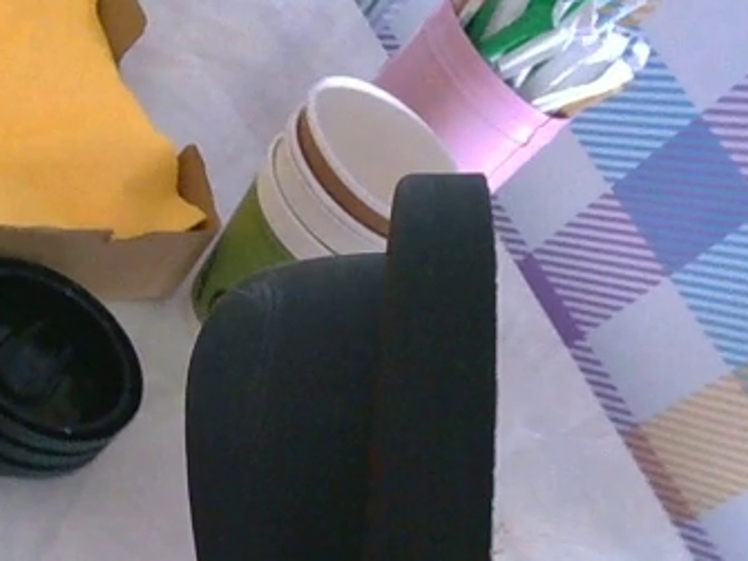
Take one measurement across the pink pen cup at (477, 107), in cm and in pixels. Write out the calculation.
Real size ≈ 9.4 cm
Endpoints: (412, 43), (528, 157)
Size in pixels = √((528 - 412)² + (157 - 43)²) = 163 px
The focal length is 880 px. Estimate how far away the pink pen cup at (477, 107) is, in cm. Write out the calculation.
Depth = focal length · real size / size in pixels = 880 · 9.4 / 163 = 50.7 cm
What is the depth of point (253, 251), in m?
0.41
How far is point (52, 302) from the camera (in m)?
0.38
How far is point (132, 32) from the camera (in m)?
0.49
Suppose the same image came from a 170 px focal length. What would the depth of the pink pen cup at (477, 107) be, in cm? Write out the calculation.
Depth = focal length · real size / size in pixels = 170 · 9.4 / 163 = 9.8 cm
